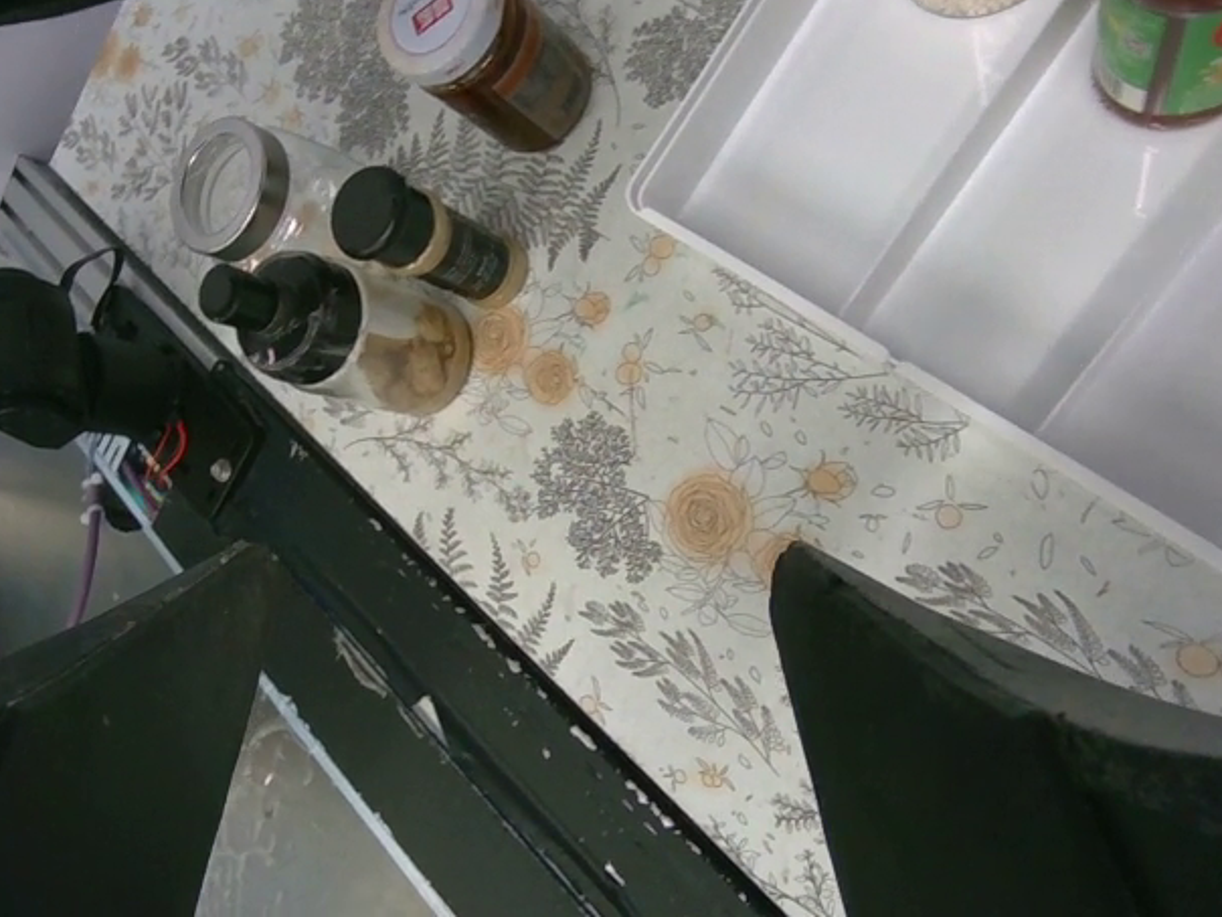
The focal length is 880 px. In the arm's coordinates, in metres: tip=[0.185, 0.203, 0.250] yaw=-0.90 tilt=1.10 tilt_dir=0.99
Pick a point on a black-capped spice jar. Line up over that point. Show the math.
Black-capped spice jar: at (399, 229)
Spot straight below the gripper: (841, 552)
Offset right in the picture ≈ -0.149 m
Offset up in the picture ≈ 0.134 m
Picture right, in the arm's axes = (cos(yaw), sin(yaw)) = (cos(-0.90), sin(-0.90)) = (0.622, -0.783)
Picture up, in the arm's axes = (-sin(yaw), cos(yaw)) = (0.783, 0.622)
Move = offset right × picture right + offset up × picture up = -0.149 × (0.622, -0.783) + 0.134 × (0.783, 0.622) = (0.012, 0.200) m
New position = tip + move = (0.185, 0.203) + (0.012, 0.200) = (0.197, 0.403) m
Distance to move = √(0.012² + 0.200²) = 0.200 m
Lined up before moving (within 0.02 m)? 0.200 ≥ 0.02, so no
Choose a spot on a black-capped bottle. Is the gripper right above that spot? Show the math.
Black-capped bottle: at (346, 335)
Spot straight below the gripper: (841, 552)
Offset right in the picture ≈ -0.184 m
Offset up in the picture ≈ 0.095 m
Picture right, in the arm's axes = (cos(yaw), sin(yaw)) = (cos(-0.90), sin(-0.90)) = (0.622, -0.783)
Picture up, in the arm's axes = (-sin(yaw), cos(yaw)) = (0.783, 0.622)
Move = offset right × picture right + offset up × picture up = -0.184 × (0.622, -0.783) + 0.095 × (0.783, 0.622) = (-0.040, 0.203) m
New position = tip + move = (0.185, 0.203) + (-0.040, 0.203) = (0.145, 0.406) m
Distance to move = √((-0.040)² + 0.203²) = 0.207 m
Lined up (within 0.02 m)? 0.207 ≥ 0.02, so no
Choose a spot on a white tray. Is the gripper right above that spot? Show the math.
White tray: at (1107, 274)
Spot straight below the gripper: (841, 552)
Offset right in the picture ≈ 0.099 m
Offset up in the picture ≈ 0.098 m
Picture right, in the arm's axes = (cos(yaw), sin(yaw)) = (cos(-0.90), sin(-0.90)) = (0.622, -0.783)
Picture up, in the arm's axes = (-sin(yaw), cos(yaw)) = (0.783, 0.622)
Move = offset right × picture right + offset up × picture up = 0.099 × (0.622, -0.783) + 0.098 × (0.783, 0.622) = (0.138, -0.017) m
New position = tip + move = (0.185, 0.203) + (0.138, -0.017) = (0.323, 0.186) m
Distance to move = √(0.138² + (-0.017)²) = 0.139 m
Lined up (within 0.02 m)? 0.139 ≥ 0.02, so no
